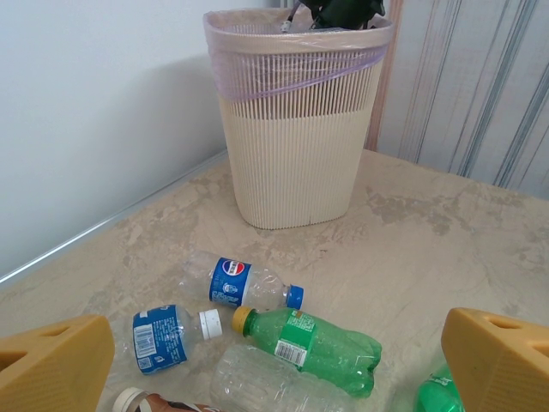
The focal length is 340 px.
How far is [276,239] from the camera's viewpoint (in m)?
0.544

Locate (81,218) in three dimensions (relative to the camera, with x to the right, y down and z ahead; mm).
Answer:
(-364, 28, 637)

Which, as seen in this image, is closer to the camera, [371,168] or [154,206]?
[154,206]

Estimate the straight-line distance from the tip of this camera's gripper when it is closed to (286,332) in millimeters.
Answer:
266

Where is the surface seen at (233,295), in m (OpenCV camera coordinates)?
(-0.045, 0.111, 0.404)

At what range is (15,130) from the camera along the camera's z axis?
1.647 feet

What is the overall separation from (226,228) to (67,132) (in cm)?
31.6

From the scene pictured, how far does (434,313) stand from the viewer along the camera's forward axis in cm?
42.5

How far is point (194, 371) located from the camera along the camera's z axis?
368mm

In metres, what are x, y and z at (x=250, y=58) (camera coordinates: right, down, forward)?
(-0.024, -0.169, 0.388)

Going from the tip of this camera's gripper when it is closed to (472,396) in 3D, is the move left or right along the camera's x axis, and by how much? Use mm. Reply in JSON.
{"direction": "right", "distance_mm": 48}

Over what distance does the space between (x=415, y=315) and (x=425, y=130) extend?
1.610 ft

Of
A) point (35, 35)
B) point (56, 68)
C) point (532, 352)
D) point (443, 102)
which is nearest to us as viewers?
point (532, 352)

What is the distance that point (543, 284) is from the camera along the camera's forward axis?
0.460 m

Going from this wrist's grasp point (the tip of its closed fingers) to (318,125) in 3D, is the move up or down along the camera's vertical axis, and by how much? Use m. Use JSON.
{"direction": "up", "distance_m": 0.140}

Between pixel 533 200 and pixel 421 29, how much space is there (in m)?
0.398

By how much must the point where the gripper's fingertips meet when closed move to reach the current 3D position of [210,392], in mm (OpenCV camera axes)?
(-58, 143, 218)

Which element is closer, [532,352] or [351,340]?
[532,352]

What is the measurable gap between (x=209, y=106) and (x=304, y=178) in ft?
1.331

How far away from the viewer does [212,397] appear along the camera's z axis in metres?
0.311

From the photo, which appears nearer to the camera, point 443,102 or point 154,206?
point 154,206

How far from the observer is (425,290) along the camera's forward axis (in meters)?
0.454

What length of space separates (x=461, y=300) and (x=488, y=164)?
1.346 ft

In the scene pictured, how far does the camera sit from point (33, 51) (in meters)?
0.487

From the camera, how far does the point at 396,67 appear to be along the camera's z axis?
73.5cm

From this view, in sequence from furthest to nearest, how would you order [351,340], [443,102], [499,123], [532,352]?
[443,102] → [499,123] → [351,340] → [532,352]

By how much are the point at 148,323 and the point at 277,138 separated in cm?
27.5
